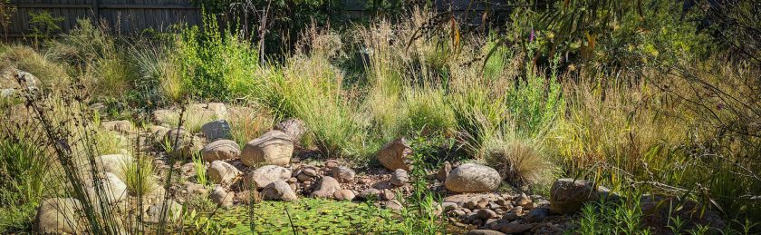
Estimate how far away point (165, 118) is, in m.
6.734
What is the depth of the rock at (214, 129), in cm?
610.9
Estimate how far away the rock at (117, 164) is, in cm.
472.7
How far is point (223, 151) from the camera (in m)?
5.504
